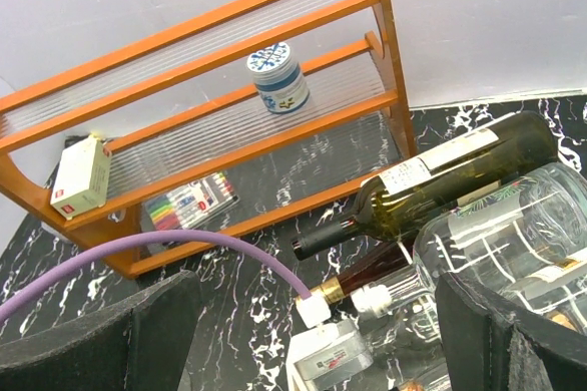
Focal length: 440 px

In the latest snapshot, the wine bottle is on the right.
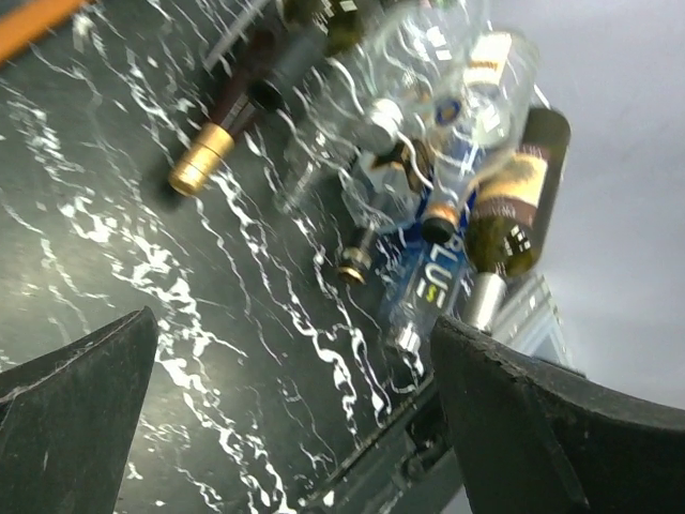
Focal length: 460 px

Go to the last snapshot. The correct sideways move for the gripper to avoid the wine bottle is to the left.
